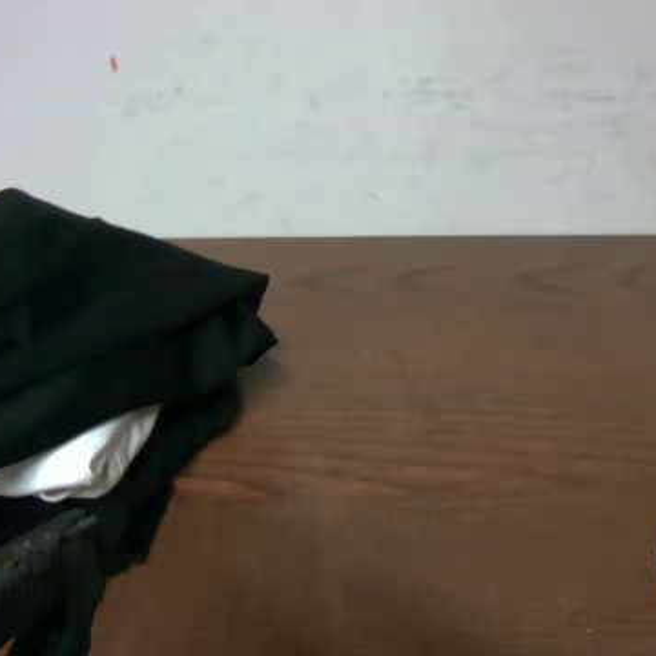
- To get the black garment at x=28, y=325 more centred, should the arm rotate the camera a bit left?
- yes
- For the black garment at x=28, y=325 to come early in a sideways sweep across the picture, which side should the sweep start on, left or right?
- left
